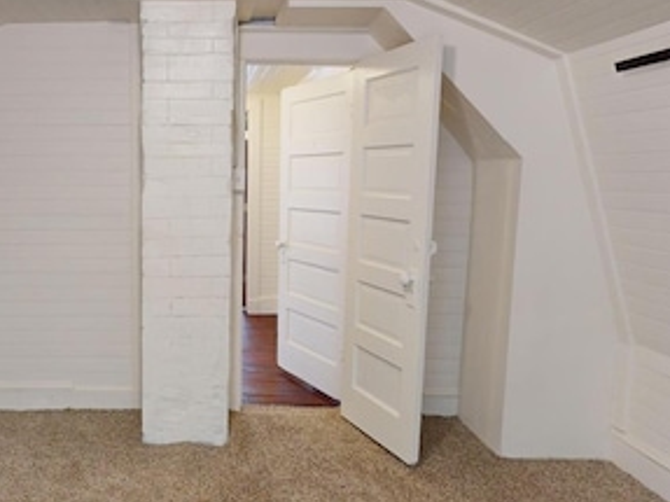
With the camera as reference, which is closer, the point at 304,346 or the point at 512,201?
the point at 512,201

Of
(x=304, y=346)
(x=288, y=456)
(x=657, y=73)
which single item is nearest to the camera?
(x=657, y=73)

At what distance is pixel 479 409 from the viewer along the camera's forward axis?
11.0 ft

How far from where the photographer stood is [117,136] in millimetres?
2961

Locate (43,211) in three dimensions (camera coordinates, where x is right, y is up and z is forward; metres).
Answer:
(-1.64, 0.22, 2.89)

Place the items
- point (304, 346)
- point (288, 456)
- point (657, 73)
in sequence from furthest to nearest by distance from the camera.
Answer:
point (304, 346) > point (288, 456) > point (657, 73)

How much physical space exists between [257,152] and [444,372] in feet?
10.1

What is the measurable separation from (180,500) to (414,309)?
1.36m

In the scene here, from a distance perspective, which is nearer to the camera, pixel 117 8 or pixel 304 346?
pixel 117 8

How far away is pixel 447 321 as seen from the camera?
11.6ft

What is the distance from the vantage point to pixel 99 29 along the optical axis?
2.86 meters

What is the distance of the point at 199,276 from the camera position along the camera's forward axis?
2788mm

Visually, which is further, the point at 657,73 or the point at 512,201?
the point at 512,201

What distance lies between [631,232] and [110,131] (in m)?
2.51

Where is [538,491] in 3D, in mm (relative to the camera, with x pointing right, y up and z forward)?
(810, -1034, 2837)

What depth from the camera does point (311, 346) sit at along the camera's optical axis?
3953mm

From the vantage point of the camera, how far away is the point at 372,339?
316 centimetres

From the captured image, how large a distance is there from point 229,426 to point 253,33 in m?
2.15

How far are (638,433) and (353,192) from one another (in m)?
1.69

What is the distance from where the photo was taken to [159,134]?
104 inches

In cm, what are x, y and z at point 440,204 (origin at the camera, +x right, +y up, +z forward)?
(52, 27, 341)

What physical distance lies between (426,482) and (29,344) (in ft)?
7.11

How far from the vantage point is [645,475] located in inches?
120
